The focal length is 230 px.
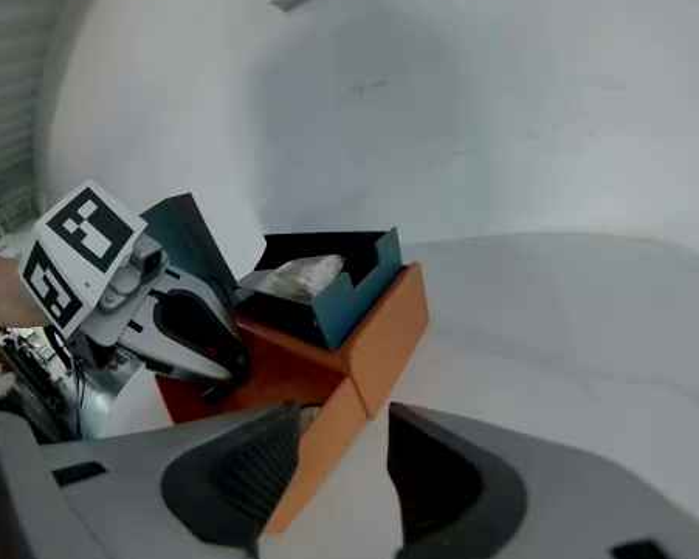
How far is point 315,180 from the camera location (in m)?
0.47

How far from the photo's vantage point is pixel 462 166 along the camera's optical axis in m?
0.37

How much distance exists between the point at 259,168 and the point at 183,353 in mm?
467

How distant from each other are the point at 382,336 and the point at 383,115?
0.38 metres

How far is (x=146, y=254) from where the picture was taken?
0.499 ft

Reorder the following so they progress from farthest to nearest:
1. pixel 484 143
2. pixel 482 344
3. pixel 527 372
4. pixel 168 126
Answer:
pixel 168 126 > pixel 484 143 > pixel 482 344 > pixel 527 372

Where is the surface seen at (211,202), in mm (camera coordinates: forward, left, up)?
(590, 387, 224)

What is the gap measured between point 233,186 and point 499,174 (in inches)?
23.12

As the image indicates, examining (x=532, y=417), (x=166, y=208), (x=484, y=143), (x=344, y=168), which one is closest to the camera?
(x=532, y=417)

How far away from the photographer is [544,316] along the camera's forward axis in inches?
8.53

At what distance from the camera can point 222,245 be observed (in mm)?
667

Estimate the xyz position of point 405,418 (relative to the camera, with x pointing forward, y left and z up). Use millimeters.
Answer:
(82, -22, -55)

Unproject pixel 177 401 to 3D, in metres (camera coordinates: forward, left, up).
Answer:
(0.189, 0.178, -0.125)

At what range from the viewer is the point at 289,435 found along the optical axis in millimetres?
88

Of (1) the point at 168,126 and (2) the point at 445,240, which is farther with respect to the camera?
(1) the point at 168,126

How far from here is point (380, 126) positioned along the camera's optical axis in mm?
378

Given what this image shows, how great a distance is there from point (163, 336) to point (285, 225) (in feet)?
1.44

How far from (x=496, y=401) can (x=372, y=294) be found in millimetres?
139

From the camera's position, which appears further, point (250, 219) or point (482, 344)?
point (250, 219)

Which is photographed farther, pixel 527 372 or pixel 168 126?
pixel 168 126

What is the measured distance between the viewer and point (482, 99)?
30.1 centimetres

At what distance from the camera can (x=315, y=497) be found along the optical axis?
13.3 centimetres

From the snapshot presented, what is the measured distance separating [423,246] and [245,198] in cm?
44.3
